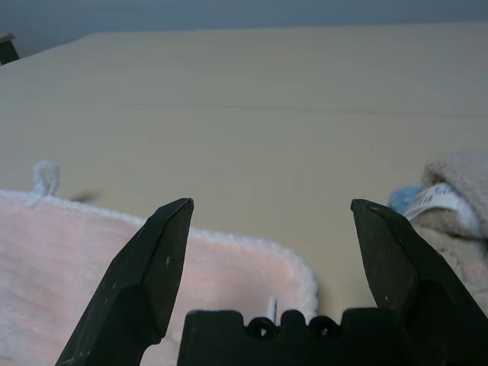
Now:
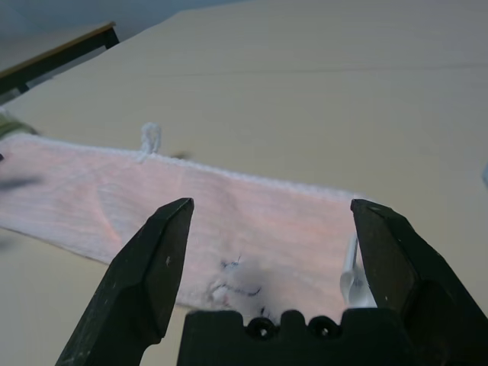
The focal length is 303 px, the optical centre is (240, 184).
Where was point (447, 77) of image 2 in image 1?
[346, 124]
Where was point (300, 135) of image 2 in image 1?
[218, 176]
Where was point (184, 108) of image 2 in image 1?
[92, 141]
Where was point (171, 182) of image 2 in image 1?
[70, 232]
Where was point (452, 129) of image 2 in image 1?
[354, 173]
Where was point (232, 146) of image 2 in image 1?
[146, 187]
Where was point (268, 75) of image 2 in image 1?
[185, 110]
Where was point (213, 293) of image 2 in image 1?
out of view
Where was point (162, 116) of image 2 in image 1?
[65, 149]
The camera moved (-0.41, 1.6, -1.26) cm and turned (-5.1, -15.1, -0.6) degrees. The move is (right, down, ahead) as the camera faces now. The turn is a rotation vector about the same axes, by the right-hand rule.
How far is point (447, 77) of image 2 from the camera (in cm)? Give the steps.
In image 1: (346, 124)
Lens distortion: small
Without the rotation = (346, 124) rotated by (5.1, 15.1, 0.6) degrees = (452, 86)
Disparity in y = 86 - 77 = 9 px, too small to triangulate
Depth ≈ 34.8 cm
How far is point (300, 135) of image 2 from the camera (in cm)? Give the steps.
In image 1: (218, 176)
Lens distortion: small
Without the rotation = (218, 176) rotated by (5.1, 15.1, 0.6) degrees = (299, 149)
Disparity in y = 149 - 135 = 14 px
Pixels from centre = 149 - 184 = -35 px
Depth = (focal length × move down - pixels from centre × move ahead) / disparity = (303 × 1.6 - (-35) × (-1.26)) / 14 = (484.8 - 44.1) / 14 = 440.7 / 14 = 31.5 cm
